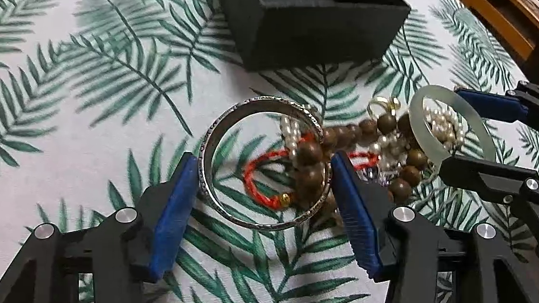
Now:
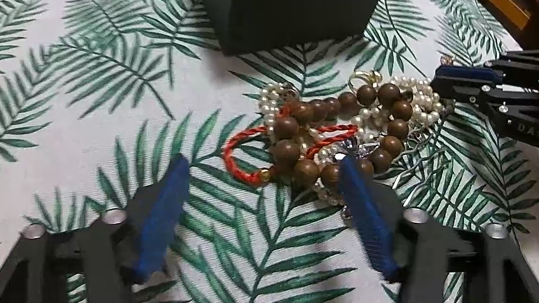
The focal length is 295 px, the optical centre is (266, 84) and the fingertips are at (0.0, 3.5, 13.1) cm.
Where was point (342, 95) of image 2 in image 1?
[363, 122]
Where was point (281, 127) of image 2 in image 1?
[306, 153]
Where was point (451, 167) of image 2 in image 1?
[460, 197]
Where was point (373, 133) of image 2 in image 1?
[390, 161]
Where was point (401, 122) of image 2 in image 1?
[420, 152]
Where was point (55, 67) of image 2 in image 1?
[64, 67]
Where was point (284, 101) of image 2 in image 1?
[306, 124]
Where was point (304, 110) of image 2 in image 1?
[328, 136]
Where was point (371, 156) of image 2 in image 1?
[391, 185]
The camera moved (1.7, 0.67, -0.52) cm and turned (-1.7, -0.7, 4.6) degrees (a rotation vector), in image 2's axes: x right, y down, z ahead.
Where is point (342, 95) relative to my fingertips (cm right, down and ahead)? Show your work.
In image 1: (363, 122)
Lens distortion: too large to triangulate
Depth by eye ≈ 18.4 cm
Right of the camera ≈ 4.9 cm
Down from the camera ≈ 0.7 cm
Offset = (right, down, depth) - fingertips = (4.9, 0.7, 18.4) - (0.0, 3.5, 13.1) = (4.9, -2.8, 5.3) cm
Would the fingertips close on that exact spot? no
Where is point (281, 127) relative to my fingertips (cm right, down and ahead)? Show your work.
In image 1: (306, 153)
Lens distortion: small
Corrected for the turn = (306, 153) rotated by (1.7, 0.7, -4.6) degrees = (314, 140)
Disparity in x = 314 - 281 = 33 px
Pixels from centre = 314 - 266 = 48 px
Depth = (focal length · move right - pixels from centre · move ahead) / disparity = (295 · 1.7 - 48 · (-0.52)) / 33 = (501.5 - (-24.96)) / 33 = 526.46 / 33 = 16.0 cm
Right of the camera = (x - centre x) · depth / focal length = (281 - 266) · 16.0 / 295 = 0.8 cm
Down from the camera = (y - centre y) · depth / focal length = (127 - 84) · 16.0 / 295 = 2.3 cm
Offset = (right, down, depth) - fingertips = (0.8, 2.3, 16.0) - (0.0, 3.5, 13.1) = (0.8, -1.2, 2.9) cm
Would the fingertips close on that exact spot? no
